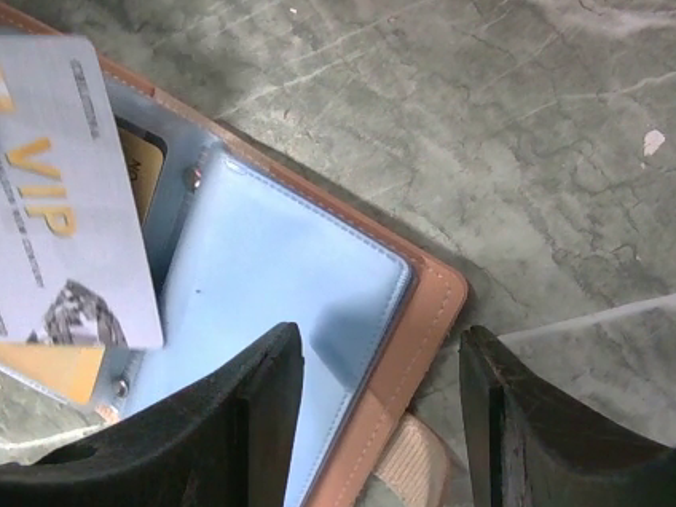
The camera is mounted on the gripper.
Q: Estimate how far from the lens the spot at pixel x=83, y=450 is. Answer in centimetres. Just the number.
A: 8.3
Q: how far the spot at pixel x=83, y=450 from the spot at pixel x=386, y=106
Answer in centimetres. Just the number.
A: 10.0
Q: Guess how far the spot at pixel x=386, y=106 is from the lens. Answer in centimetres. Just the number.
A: 14.9
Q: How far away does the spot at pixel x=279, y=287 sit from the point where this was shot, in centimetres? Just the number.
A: 16.0
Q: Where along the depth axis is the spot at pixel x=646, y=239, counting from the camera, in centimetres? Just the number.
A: 12.8
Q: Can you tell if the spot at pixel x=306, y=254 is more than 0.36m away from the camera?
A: no
